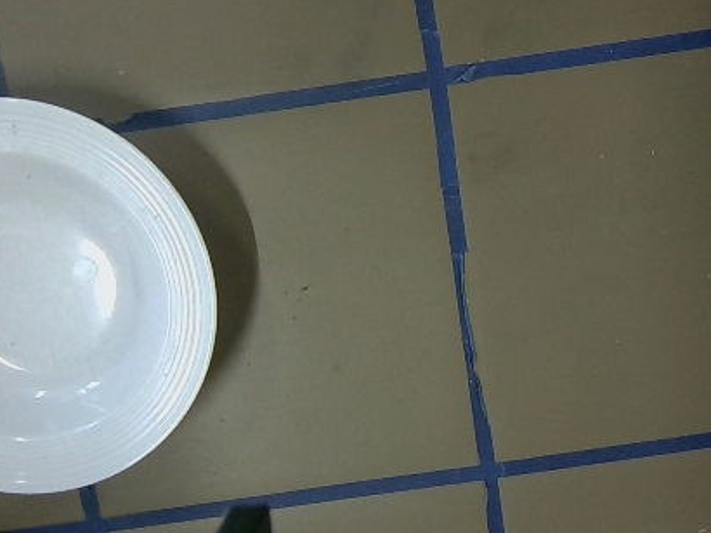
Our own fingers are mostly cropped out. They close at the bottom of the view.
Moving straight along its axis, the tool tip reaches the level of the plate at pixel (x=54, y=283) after 31.2 cm.
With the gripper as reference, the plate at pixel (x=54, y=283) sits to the left.
